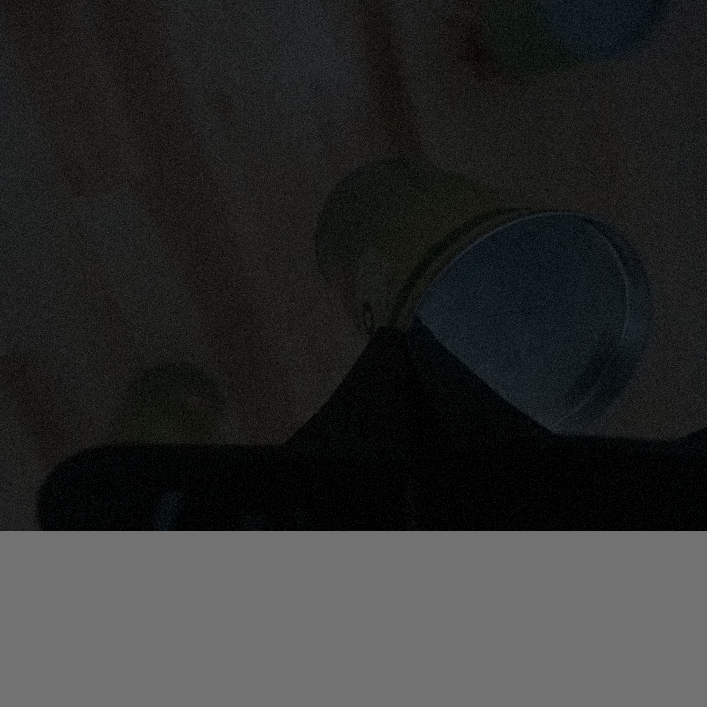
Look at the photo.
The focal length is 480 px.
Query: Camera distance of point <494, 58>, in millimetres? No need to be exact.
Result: About 248 mm.
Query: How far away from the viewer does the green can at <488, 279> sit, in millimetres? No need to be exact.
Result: About 129 mm.
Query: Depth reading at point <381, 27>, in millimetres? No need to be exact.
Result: About 293 mm.
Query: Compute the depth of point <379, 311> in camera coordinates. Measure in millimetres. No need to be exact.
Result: About 116 mm.
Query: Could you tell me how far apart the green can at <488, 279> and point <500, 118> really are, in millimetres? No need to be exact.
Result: About 173 mm.
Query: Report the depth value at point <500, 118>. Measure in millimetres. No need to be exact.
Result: About 271 mm.
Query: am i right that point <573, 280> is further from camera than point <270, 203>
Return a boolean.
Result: False
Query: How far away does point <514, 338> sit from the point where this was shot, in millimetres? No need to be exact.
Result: About 135 mm.
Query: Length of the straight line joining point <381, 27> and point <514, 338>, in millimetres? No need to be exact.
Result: About 231 mm.
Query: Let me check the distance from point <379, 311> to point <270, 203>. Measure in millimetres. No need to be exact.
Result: About 202 mm.
